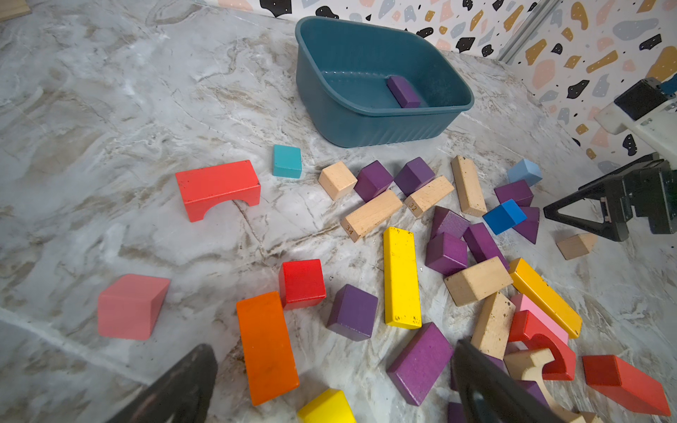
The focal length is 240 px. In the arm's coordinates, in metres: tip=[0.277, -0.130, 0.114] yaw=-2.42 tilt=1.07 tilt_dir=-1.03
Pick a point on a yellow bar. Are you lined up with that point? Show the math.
Yellow bar: pixel (403, 300)
Spot straight below the gripper: (293, 363)
Gap right in the image: about 0.091 m
Gap up in the image: about 0.045 m
Image right, in the arm's axes = (cos(yaw), sin(yaw)) = (cos(-2.42), sin(-2.42)) = (-0.751, -0.661)
Image up, in the arm's axes = (-sin(yaw), cos(yaw)) = (0.661, -0.751)
Move = gap right * image right + gap up * image up = 0.091 * (-0.751, -0.661) + 0.045 * (0.661, -0.751) = (-0.039, -0.094) m
Target = tip + move = (0.277, -0.130) + (-0.039, -0.094) = (0.238, -0.224) m
Distance to move = sqrt((-0.039)^2 + (-0.094)^2) = 0.102 m
Lined up (within 0.02 m)? 0.102 >= 0.02, so no
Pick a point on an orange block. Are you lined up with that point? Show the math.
Orange block: pixel (266, 345)
Spot straight below the gripper: (293, 363)
Gap right in the image: about -0.022 m
Gap up in the image: about 0.008 m
Image right, in the arm's axes = (cos(yaw), sin(yaw)) = (cos(-2.42), sin(-2.42)) = (-0.751, -0.661)
Image up, in the arm's axes = (-sin(yaw), cos(yaw)) = (0.661, -0.751)
Move = gap right * image right + gap up * image up = -0.022 * (-0.751, -0.661) + 0.008 * (0.661, -0.751) = (0.022, 0.009) m
Target = tip + move = (0.277, -0.130) + (0.022, 0.009) = (0.299, -0.121) m
Distance to move = sqrt(0.022^2 + 0.009^2) = 0.024 m
Lined up (within 0.02 m)? 0.024 >= 0.02, so no
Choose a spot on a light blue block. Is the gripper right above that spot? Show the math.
Light blue block: pixel (285, 154)
Spot straight below the gripper: (293, 363)
Gap right in the image: about -0.028 m
Gap up in the image: about 0.171 m
Image right, in the arm's axes = (cos(yaw), sin(yaw)) = (cos(-2.42), sin(-2.42)) = (-0.751, -0.661)
Image up, in the arm's axes = (-sin(yaw), cos(yaw)) = (0.661, -0.751)
Move = gap right * image right + gap up * image up = -0.028 * (-0.751, -0.661) + 0.171 * (0.661, -0.751) = (0.134, -0.110) m
Target = tip + move = (0.277, -0.130) + (0.134, -0.110) = (0.411, -0.240) m
Distance to move = sqrt(0.134^2 + (-0.110)^2) = 0.173 m
Lined up (within 0.02 m)? 0.173 >= 0.02, so no
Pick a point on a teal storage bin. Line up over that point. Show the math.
Teal storage bin: pixel (351, 55)
Spot straight below the gripper: (293, 363)
Gap right in the image: about 0.045 m
Gap up in the image: about 0.373 m
Image right, in the arm's axes = (cos(yaw), sin(yaw)) = (cos(-2.42), sin(-2.42)) = (-0.751, -0.661)
Image up, in the arm's axes = (-sin(yaw), cos(yaw)) = (0.661, -0.751)
Move = gap right * image right + gap up * image up = 0.045 * (-0.751, -0.661) + 0.373 * (0.661, -0.751) = (0.213, -0.310) m
Target = tip + move = (0.277, -0.130) + (0.213, -0.310) = (0.490, -0.440) m
Distance to move = sqrt(0.213^2 + (-0.310)^2) = 0.376 m
Lined up already (within 0.02 m)? 0.376 >= 0.02, so no
